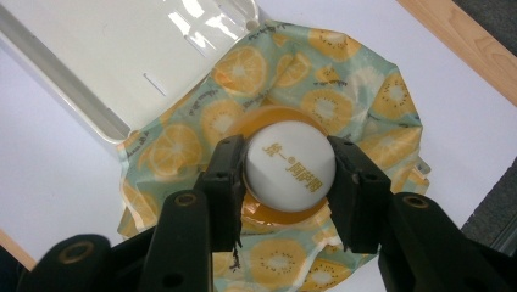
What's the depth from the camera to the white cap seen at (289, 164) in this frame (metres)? It's about 0.091 metres away.
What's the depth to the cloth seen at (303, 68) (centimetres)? About 26.2 centimetres.
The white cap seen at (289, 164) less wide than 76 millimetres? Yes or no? yes
